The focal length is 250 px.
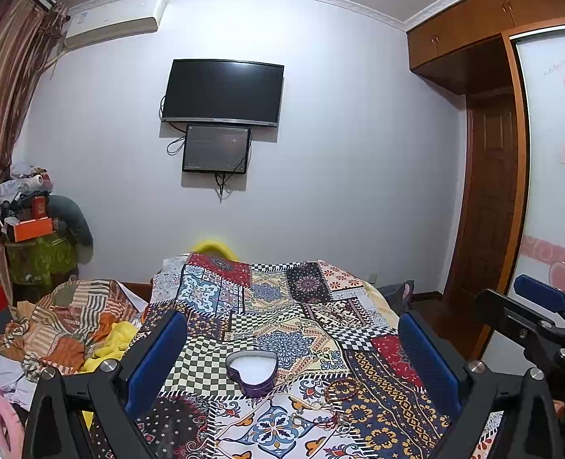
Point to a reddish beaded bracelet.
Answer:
[341,387]

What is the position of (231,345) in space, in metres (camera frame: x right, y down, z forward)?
(-0.115, 0.254, 0.504)

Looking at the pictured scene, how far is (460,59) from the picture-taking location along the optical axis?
1159 millimetres

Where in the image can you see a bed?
(291,304)

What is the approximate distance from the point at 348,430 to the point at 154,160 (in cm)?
164.3

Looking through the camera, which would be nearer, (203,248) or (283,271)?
(283,271)

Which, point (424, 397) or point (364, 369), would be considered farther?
point (364, 369)

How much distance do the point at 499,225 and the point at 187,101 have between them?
240.5cm

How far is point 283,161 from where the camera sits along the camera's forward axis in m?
1.590

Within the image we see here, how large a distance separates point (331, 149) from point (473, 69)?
4.508 feet

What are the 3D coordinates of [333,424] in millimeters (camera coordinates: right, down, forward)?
(68, 268, 265)

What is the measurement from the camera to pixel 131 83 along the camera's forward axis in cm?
127.0

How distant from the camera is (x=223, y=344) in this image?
51.5 centimetres

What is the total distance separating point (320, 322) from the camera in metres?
0.639

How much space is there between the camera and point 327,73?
1.517 m

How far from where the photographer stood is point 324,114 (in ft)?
5.173

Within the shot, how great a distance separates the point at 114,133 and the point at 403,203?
218.2 centimetres

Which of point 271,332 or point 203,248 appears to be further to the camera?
point 203,248

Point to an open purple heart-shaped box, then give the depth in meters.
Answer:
(251, 373), 0.402 meters

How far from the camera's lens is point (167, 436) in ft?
0.792
